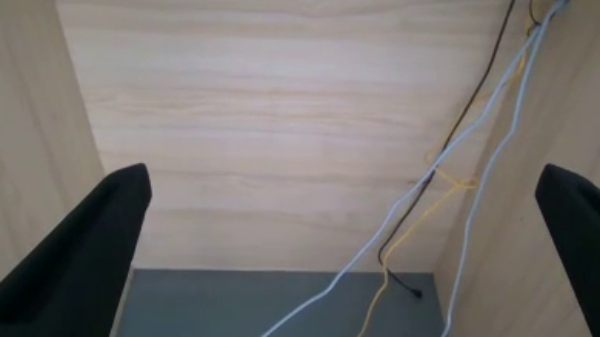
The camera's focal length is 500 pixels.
<question>what depth is the point at (163, 83) at
(in inches)</question>
<answer>35.9in</answer>
<question>Give me the depth of the point at (442, 91). (in inches)</question>
<answer>36.3in</answer>
<question>Depth to the point at (20, 16), please. (in inches)</question>
<answer>28.0in</answer>
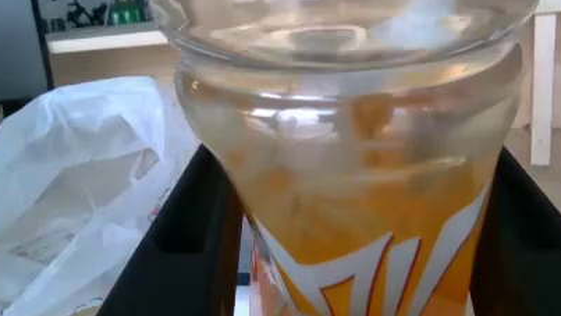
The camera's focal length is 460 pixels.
<question>what depth is the point at (54, 121) at
(in inches)</question>
<answer>24.2in</answer>
<question>Give me the depth of the point at (146, 137). (in inches)</question>
<answer>23.4in</answer>
<question>Depth to the point at (85, 64), please. (in inches)</question>
<answer>35.1in</answer>
